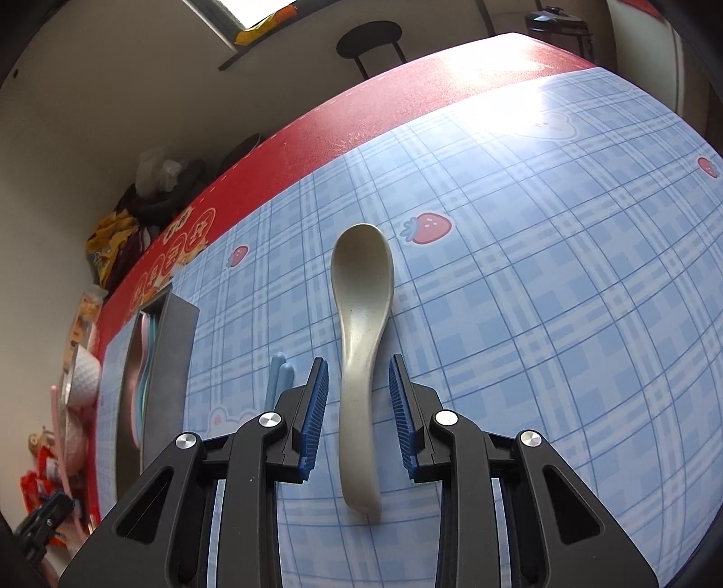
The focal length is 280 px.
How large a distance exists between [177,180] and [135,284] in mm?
605

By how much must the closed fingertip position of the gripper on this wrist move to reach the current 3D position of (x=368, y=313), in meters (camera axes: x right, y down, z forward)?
(0.005, -0.030, 0.006)

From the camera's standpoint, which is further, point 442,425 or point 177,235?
point 177,235

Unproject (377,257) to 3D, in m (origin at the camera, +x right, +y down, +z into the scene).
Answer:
(0.011, -0.022, 0.141)

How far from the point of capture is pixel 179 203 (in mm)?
848

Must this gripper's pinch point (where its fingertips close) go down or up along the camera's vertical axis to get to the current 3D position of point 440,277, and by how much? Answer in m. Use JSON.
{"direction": "up", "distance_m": 0.048}

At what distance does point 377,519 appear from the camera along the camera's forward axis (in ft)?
0.327

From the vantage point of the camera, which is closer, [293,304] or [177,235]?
[293,304]

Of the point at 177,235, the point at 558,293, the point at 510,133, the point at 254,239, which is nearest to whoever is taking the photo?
the point at 558,293

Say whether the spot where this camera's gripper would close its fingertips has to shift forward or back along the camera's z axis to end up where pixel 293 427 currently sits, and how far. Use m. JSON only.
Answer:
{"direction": "back", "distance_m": 0.051}

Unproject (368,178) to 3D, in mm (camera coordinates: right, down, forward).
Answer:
(10, -96, 206)

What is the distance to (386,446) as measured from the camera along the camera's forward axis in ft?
0.378

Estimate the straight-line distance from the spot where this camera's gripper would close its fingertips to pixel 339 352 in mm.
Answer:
25

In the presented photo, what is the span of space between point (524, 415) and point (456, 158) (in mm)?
169

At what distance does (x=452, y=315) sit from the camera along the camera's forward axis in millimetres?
129

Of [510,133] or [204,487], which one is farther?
[510,133]

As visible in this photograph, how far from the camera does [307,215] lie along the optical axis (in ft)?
0.728

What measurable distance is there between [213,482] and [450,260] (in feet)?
0.473

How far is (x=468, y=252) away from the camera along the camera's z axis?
138mm

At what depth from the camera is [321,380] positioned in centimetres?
10.8

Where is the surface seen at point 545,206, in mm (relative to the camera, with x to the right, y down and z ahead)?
(107, -54, 125)

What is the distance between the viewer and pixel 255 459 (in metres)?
0.061

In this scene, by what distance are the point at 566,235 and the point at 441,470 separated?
0.128 meters

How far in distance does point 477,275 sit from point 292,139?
32.6cm

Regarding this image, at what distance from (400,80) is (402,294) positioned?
318mm

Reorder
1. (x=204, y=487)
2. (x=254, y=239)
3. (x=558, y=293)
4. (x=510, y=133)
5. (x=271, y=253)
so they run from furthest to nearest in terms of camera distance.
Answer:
(x=254, y=239)
(x=271, y=253)
(x=510, y=133)
(x=558, y=293)
(x=204, y=487)

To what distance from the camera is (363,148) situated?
0.232m
